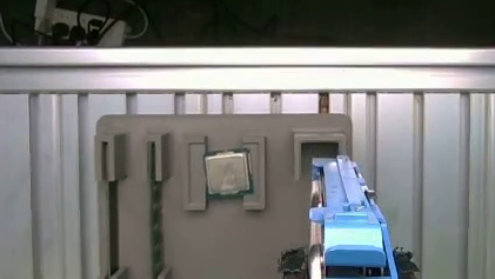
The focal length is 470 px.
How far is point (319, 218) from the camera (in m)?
0.159
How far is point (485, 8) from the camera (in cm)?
123.4
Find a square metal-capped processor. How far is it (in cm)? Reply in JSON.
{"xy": [227, 167], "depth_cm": 36.7}
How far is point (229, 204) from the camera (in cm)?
38.0
